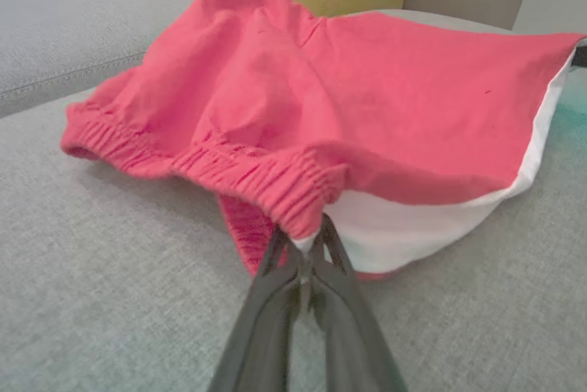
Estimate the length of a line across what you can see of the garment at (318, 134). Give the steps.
Actual span ≈ 23.8 cm
Endpoints: (95, 91), (534, 176)
Span in pixels = sqrt((534 - 95)^2 + (176 - 91)^2) = 447 px
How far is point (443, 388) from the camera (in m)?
0.110
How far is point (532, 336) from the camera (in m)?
0.126
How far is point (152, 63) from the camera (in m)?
0.205
